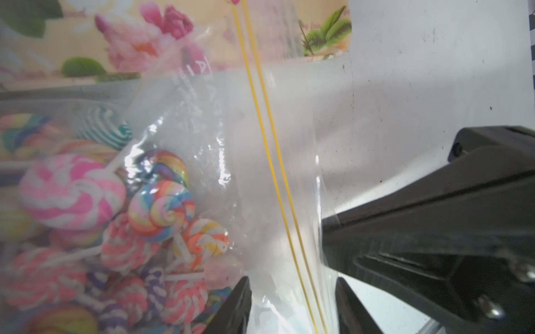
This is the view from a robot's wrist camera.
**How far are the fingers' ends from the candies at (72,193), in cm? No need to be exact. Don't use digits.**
ten centimetres

